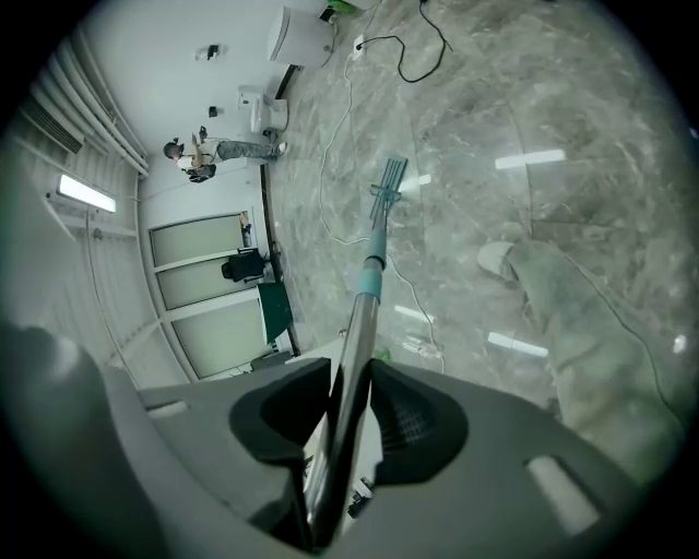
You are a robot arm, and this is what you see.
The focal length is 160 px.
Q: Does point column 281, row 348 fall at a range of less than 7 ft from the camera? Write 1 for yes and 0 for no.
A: 0
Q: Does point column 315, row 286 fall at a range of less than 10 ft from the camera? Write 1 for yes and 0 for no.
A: 1
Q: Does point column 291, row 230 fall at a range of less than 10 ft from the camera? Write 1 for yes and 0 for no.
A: 1
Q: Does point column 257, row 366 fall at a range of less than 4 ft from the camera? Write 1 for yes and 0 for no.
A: 0
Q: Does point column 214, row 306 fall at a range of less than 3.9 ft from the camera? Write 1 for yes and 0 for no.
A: 0
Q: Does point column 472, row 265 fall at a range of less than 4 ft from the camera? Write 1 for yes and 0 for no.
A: 1
